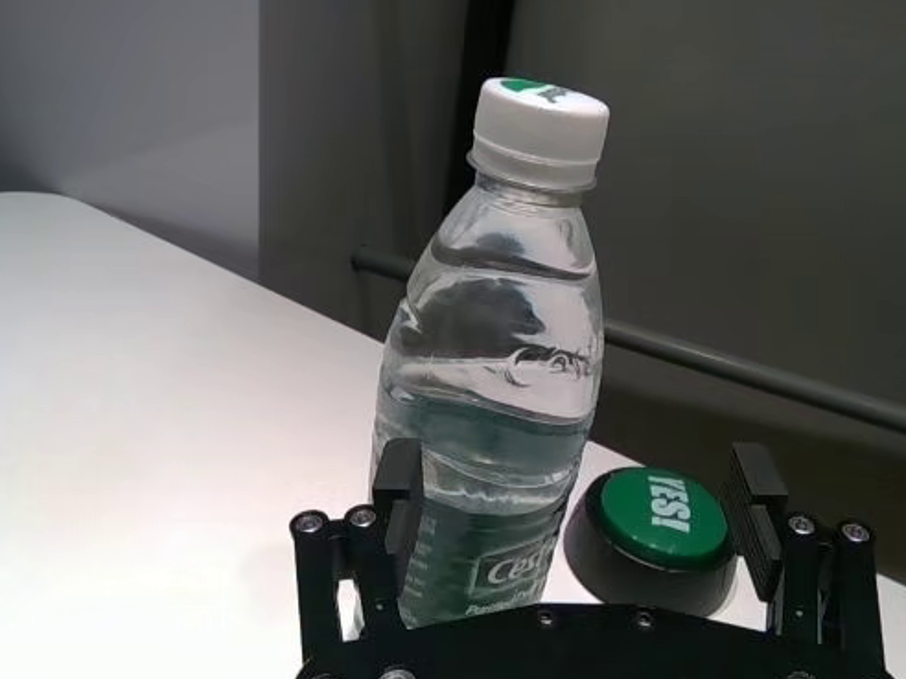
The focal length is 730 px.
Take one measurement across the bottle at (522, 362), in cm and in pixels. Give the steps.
Actual size ≈ 5.7 cm
Edge pixels: (386, 338), (598, 376)
Apparent size = √((598 − 386)² + (376 − 338)²) = 215 px
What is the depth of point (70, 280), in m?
0.500
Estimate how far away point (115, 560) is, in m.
0.303
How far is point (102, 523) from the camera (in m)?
0.319
